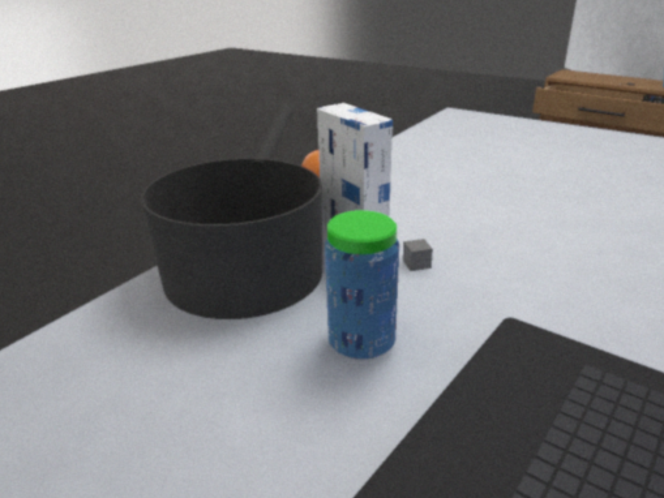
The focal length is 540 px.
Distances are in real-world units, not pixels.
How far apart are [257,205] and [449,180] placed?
0.37 meters

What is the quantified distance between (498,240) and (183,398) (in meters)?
0.47

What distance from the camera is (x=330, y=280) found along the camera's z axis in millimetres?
496

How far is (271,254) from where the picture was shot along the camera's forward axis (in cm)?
56.5

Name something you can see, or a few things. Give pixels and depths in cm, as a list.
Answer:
- pot (238, 253): 55.1 cm
- cube (418, 254): 66.1 cm
- box (354, 161): 62.3 cm
- jar (362, 283): 47.7 cm

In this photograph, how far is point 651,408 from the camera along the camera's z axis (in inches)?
17.22

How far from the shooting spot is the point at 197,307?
1.943ft

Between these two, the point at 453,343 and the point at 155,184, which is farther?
the point at 155,184

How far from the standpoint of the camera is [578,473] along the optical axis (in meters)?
0.38

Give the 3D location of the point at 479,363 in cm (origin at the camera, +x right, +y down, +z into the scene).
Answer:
(13.9, 10.7, 49.7)

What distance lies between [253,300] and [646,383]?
390 millimetres

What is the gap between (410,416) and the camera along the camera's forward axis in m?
0.46

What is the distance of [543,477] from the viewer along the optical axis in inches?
15.07

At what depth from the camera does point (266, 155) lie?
721mm

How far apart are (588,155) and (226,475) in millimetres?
933

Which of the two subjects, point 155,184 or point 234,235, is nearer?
point 234,235

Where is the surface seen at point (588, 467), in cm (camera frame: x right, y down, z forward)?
(19.3, 16.4, 39.0)
